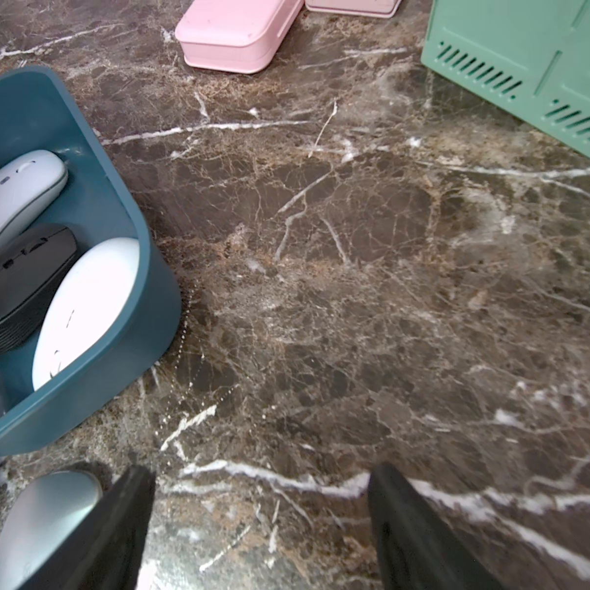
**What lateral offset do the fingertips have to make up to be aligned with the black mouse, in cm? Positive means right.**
-15.8

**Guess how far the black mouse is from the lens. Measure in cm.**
21.7

